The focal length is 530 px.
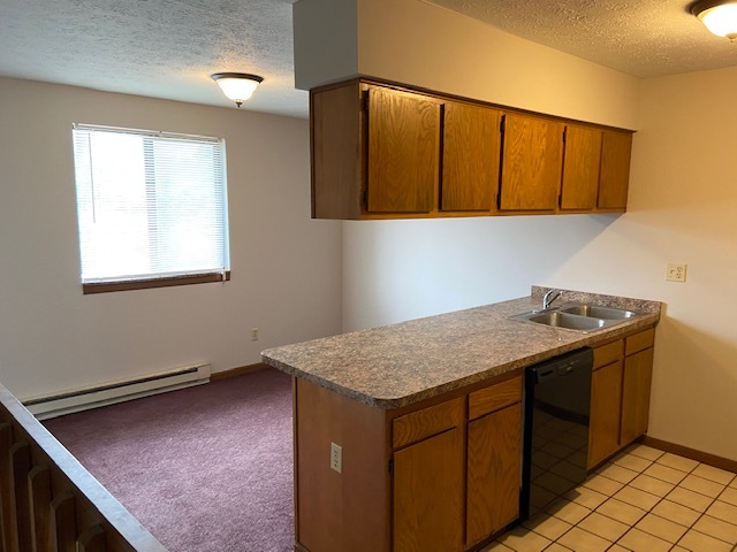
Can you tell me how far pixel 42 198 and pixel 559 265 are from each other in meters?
3.77

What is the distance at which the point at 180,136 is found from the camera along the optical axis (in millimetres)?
4473

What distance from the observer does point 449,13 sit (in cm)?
227

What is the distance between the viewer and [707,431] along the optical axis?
10.9 ft

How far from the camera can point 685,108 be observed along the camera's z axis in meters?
3.28

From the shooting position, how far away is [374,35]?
203 centimetres

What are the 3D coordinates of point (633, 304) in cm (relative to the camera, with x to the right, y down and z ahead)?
(176, 19, 352)

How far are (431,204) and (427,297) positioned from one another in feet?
8.21

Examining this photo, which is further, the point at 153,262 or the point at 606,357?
the point at 153,262

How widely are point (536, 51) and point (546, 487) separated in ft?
7.26

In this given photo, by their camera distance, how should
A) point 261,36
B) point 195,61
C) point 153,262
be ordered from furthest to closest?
point 153,262 → point 195,61 → point 261,36

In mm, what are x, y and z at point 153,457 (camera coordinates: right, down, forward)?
(-1376, 1162, 3404)

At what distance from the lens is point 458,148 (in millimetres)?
2479

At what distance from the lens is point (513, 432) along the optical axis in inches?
98.0

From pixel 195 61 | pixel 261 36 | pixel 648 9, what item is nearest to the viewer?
pixel 648 9

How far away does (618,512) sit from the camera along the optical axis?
9.12 feet

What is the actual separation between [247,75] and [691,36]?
2506 mm

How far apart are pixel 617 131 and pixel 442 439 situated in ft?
8.00

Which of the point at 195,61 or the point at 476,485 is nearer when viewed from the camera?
the point at 476,485

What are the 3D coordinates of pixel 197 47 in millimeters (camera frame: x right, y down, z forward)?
(-922, -1232, 2863)

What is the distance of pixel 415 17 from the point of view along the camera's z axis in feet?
7.07

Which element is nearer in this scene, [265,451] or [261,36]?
[261,36]

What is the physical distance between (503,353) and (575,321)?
1165mm
